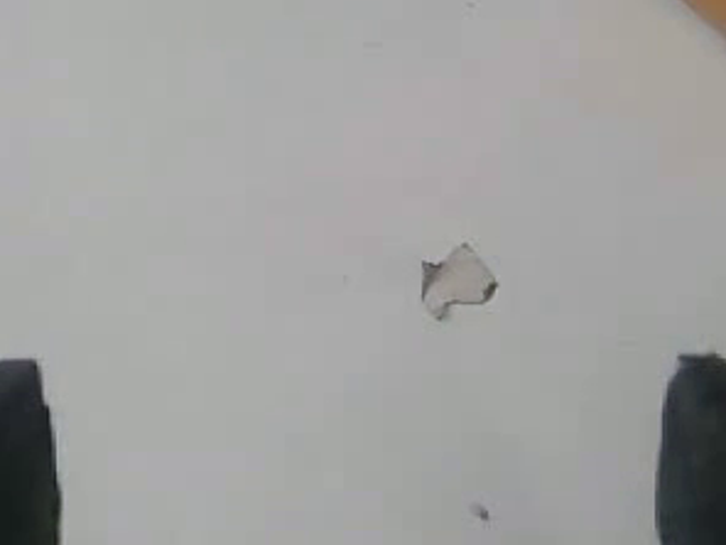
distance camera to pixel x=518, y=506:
11.1 in
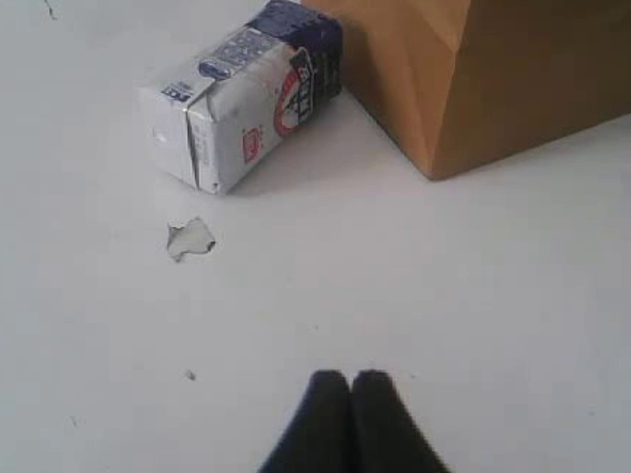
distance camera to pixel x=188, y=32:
17.0 in
